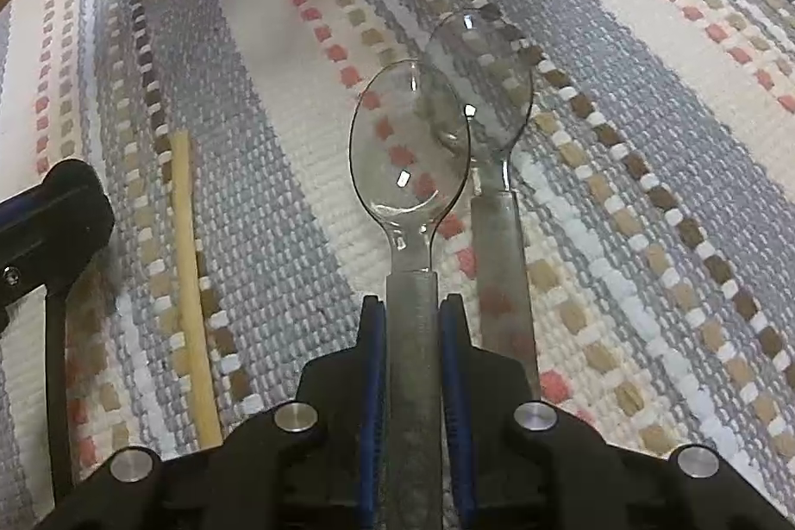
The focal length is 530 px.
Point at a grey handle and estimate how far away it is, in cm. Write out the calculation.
Location: (499, 247)
Endpoints: (477, 297), (530, 292)
Size in the image = sqrt((530 - 477)^2 + (297 - 292)^2) = 53 px
True size: about 1.4 cm
Depth = focal length * true size / size in the image = 530 * 1.4 / 53 = 14.0 cm
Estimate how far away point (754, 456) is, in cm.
10.2
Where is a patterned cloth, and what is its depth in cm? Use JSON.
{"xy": [786, 255], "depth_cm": 12.7}
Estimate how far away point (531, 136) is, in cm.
15.7
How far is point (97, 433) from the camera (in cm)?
12.4
